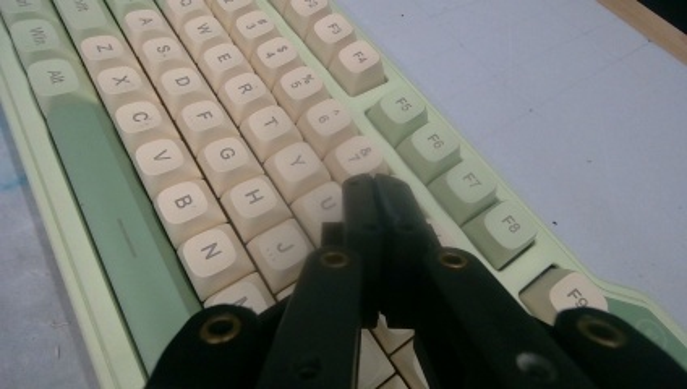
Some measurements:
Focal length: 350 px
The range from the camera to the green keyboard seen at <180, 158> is 116 mm.
